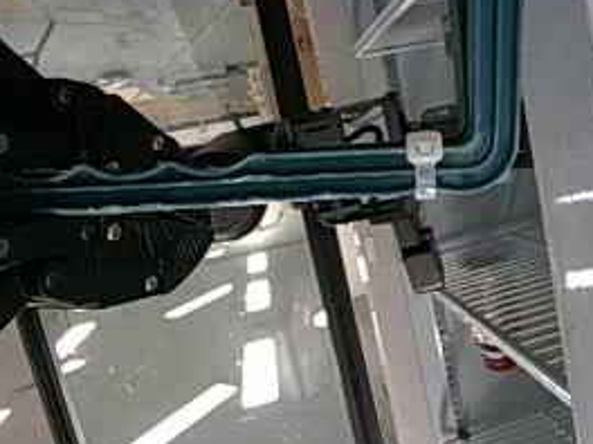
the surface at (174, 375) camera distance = 78.3 cm.
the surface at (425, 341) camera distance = 67.1 cm.
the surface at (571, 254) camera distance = 16.3 cm.
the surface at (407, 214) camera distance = 40.7 cm.
